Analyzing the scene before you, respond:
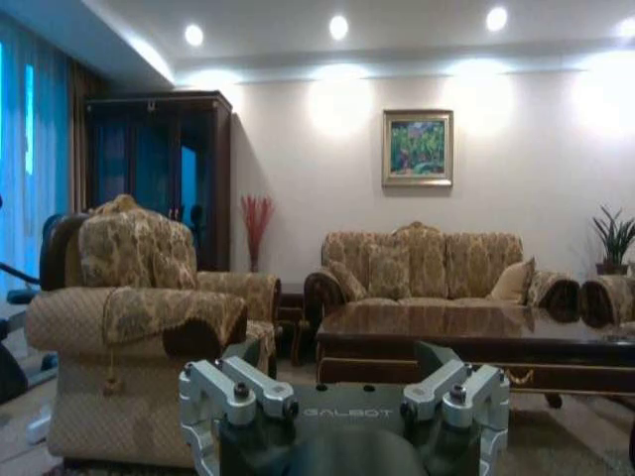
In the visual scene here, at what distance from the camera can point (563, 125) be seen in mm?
3511

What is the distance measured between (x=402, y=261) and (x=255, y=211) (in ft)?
5.560

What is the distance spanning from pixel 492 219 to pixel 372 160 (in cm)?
142.6

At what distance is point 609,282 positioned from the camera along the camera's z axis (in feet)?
7.680

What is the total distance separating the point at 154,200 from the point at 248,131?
1.215 m

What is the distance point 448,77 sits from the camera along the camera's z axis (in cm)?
363.3

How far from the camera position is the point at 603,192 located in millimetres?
3457

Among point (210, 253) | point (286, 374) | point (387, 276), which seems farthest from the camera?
point (210, 253)

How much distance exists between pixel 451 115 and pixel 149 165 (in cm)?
341.4

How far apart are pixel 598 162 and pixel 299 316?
11.360 ft

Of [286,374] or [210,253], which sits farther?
[210,253]

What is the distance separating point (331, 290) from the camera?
2807 mm

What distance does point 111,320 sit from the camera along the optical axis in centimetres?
141.2

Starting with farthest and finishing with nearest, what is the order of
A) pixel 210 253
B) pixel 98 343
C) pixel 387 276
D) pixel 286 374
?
pixel 210 253 > pixel 387 276 > pixel 286 374 > pixel 98 343

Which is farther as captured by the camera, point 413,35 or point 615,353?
point 413,35

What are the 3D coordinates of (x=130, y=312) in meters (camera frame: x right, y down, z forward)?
(-0.863, 0.244, 1.415)

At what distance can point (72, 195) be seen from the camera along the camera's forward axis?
346.1cm

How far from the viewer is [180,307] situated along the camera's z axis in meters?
1.396

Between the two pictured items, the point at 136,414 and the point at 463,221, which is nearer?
the point at 136,414

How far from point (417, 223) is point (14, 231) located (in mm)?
4019

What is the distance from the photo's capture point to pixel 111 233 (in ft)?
5.310

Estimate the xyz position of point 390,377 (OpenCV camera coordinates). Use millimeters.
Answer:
(339, 524, 1628)

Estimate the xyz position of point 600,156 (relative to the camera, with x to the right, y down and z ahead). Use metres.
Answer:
(3.010, -0.683, 3.467)
